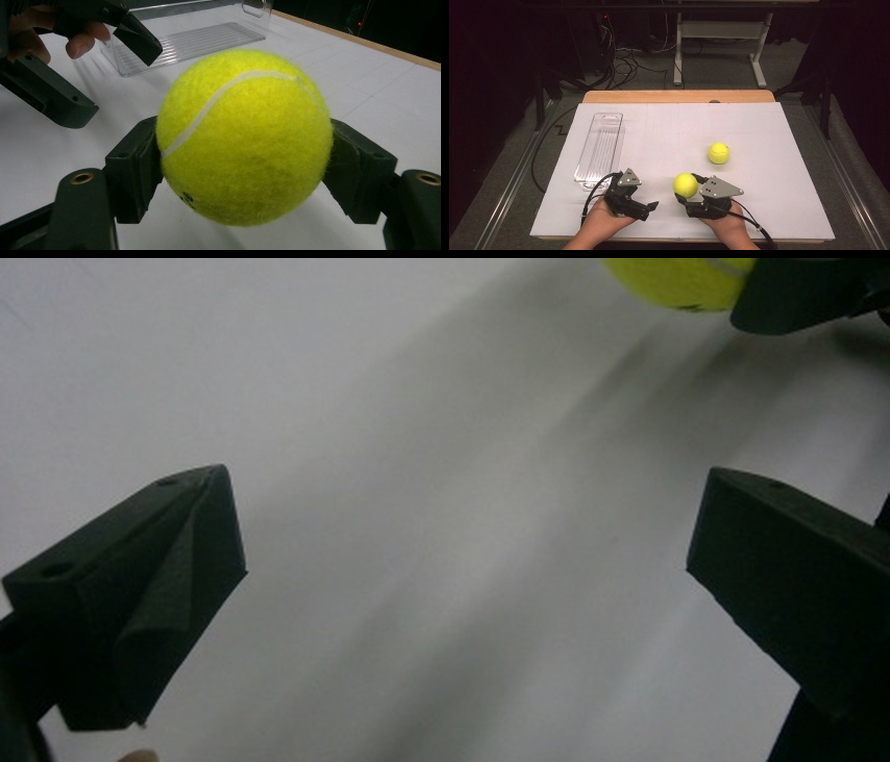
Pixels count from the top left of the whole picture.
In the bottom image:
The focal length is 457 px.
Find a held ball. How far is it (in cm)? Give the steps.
Position in the image: (679, 282)
Edges: (622, 285), (742, 285)
Span in pixels = 742 - 622 = 120 px
Real span ≈ 2.7 cm
Distance from the camera = focal length × real span / span in pixels = 457 × 2.7 / 120 = 10.3 cm
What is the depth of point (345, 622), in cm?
13.3
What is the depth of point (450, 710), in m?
0.13
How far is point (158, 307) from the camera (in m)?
0.17
